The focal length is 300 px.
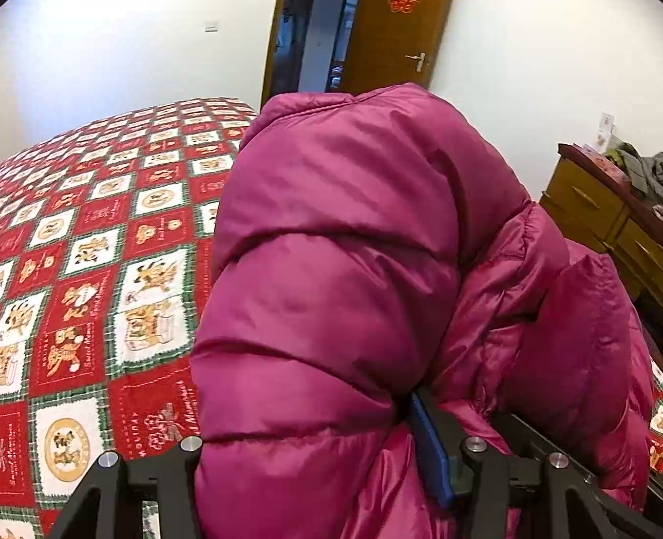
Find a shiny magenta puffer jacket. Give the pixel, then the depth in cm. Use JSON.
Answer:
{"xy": [338, 274], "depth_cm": 7.6}

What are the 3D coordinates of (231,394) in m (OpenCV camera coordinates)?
(-0.025, 0.030, 0.066)

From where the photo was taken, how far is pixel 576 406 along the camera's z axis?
6.9 centimetres

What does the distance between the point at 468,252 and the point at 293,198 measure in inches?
2.48

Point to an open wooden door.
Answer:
[397,35]

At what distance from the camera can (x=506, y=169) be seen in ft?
0.324

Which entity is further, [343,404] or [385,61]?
[385,61]

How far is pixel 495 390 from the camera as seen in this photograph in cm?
9.4

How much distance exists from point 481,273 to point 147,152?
2.237 ft

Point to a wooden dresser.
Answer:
[645, 244]

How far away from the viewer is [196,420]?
170mm

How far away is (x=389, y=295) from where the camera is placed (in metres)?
0.080

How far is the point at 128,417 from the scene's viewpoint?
6.19 inches

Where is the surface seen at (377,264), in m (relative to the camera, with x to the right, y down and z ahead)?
(0.012, -0.001, 0.080)

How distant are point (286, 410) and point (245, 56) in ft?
7.749

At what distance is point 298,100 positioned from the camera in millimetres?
102

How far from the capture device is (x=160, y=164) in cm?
47.8

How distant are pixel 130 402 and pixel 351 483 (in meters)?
0.189

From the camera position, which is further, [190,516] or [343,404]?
[343,404]

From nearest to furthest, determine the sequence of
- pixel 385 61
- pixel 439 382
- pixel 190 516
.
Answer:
1. pixel 190 516
2. pixel 439 382
3. pixel 385 61
